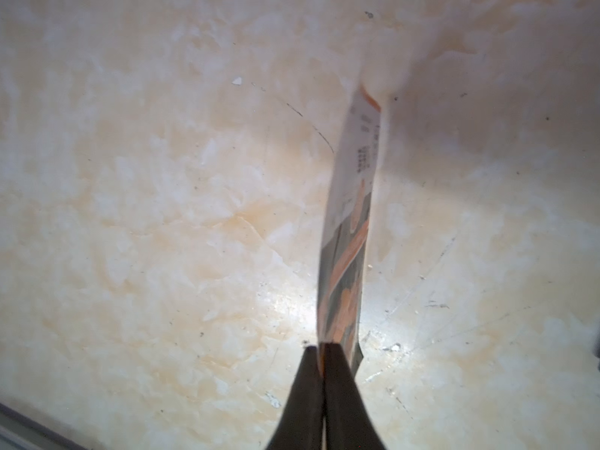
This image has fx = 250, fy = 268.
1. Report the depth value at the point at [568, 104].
About 137 millimeters.
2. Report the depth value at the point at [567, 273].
About 151 millimeters.
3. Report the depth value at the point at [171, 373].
About 250 millimeters.
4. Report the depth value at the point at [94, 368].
About 275 millimeters.
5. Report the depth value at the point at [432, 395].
About 188 millimeters.
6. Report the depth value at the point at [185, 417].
About 254 millimeters.
